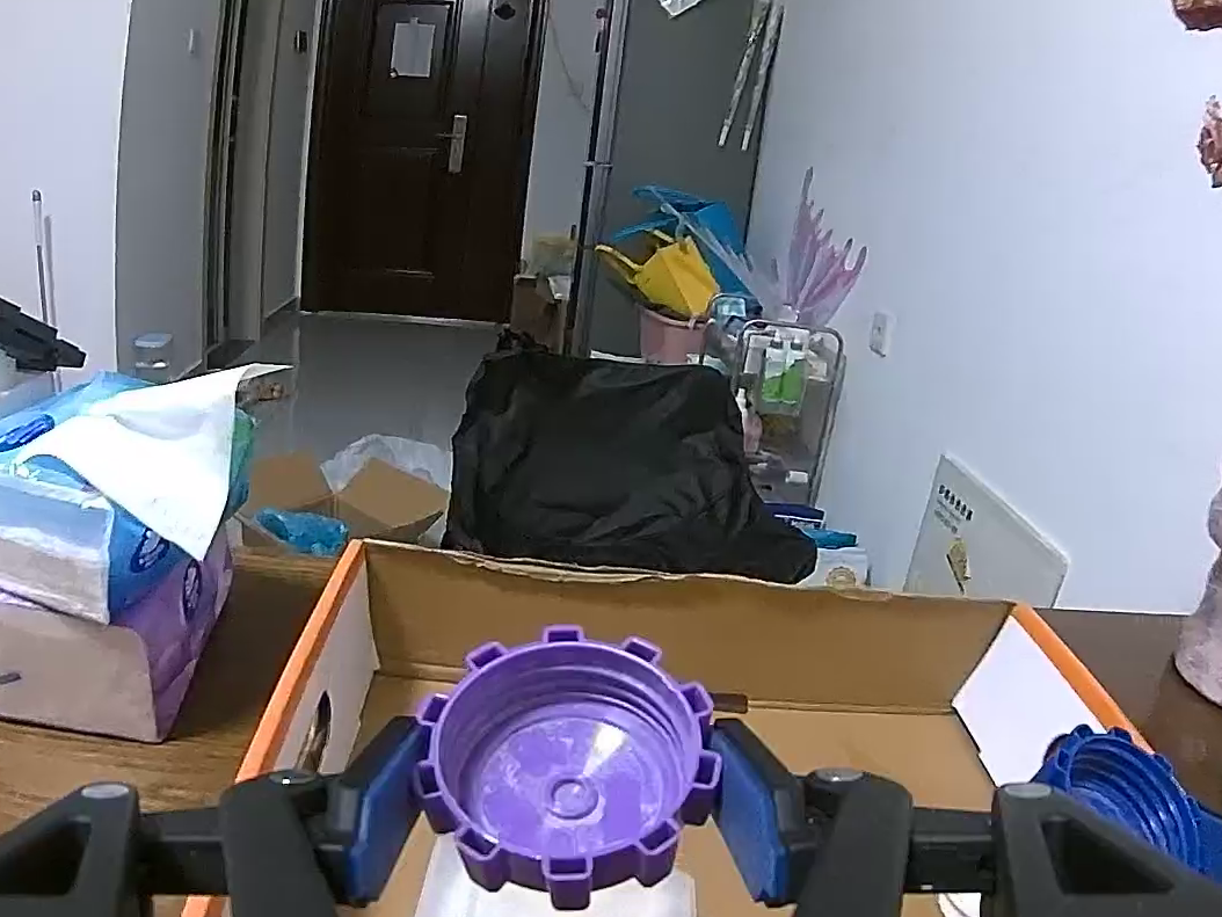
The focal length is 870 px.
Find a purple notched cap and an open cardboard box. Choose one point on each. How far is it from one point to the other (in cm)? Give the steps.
Purple notched cap: pixel (569, 764), depth ≈ 15.0 cm
Open cardboard box: pixel (691, 605), depth ≈ 40.0 cm
Difference in the image plane ≈ 5.6 cm
Depth difference = 40.0 − 15.0 = 25.0 cm
Straight-line distance = √(difference in the image plane² + depth difference²) = √(5.6² + 25.0²) = 25.6 cm
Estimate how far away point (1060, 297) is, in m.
1.111
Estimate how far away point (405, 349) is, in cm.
396.6
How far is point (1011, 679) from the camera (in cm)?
38.7
